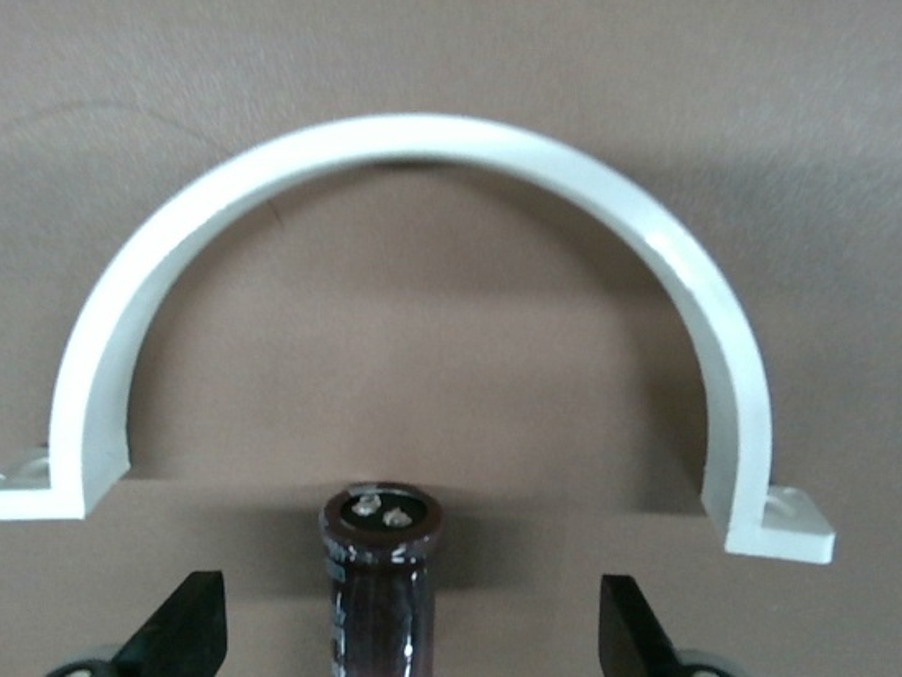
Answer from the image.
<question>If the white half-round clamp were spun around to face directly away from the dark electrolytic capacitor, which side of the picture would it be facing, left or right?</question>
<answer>right</answer>
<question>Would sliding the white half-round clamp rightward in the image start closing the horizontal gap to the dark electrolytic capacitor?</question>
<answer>no</answer>
